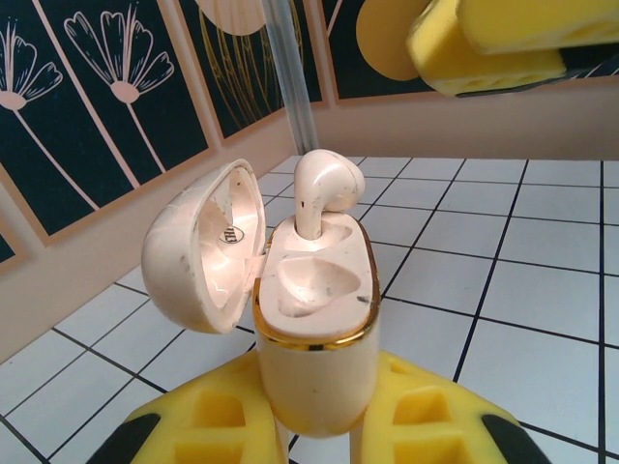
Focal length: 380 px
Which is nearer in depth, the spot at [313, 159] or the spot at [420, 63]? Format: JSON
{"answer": "spot at [313, 159]"}
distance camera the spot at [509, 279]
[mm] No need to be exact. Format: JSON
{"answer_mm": 412}
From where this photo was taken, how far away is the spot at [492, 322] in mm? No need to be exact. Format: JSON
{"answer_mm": 368}
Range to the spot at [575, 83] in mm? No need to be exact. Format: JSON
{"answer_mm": 606}
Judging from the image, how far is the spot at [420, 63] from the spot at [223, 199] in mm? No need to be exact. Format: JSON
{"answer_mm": 79}
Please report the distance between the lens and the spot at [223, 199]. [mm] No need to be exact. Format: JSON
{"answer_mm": 90}
